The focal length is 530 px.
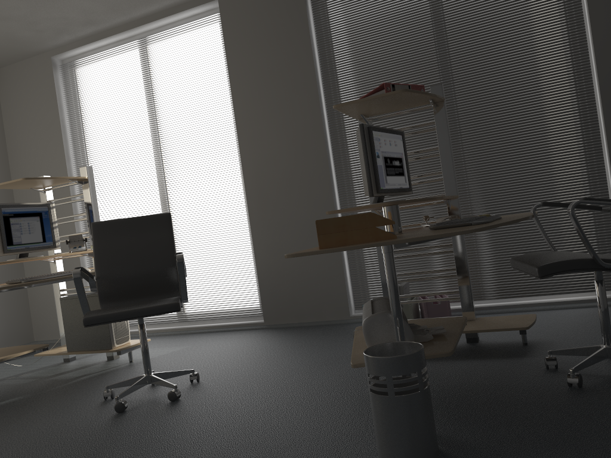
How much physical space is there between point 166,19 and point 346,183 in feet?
7.64

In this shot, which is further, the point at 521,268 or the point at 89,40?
the point at 89,40

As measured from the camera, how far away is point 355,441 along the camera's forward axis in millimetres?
1991

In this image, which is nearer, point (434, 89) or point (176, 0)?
point (434, 89)

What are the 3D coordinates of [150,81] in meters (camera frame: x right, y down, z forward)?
(-1.49, -1.41, 5.08)

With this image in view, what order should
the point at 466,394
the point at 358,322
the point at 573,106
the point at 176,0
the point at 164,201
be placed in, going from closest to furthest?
the point at 466,394, the point at 573,106, the point at 358,322, the point at 176,0, the point at 164,201

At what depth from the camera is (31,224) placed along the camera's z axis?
397 cm

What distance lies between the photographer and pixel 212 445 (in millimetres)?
2157

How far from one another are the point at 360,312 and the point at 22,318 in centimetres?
366

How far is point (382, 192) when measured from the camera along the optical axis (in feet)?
8.98

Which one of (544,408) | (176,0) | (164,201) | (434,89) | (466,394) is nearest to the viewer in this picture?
(544,408)

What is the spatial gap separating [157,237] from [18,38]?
3.11m

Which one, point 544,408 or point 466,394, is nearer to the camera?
point 544,408

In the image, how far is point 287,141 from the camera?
4.48 m

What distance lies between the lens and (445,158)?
10.4 ft

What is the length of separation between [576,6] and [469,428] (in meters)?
3.14

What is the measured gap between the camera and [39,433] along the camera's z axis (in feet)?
8.63

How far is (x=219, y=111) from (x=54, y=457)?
10.7 ft

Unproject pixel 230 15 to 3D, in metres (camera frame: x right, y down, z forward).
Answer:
(-0.66, -1.87, 4.62)

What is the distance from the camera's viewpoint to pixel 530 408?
2.07 m

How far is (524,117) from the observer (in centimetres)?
384

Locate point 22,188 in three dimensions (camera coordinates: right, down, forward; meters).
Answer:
(-2.25, -0.33, 4.21)

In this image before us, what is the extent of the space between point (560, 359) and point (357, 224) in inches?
53.5
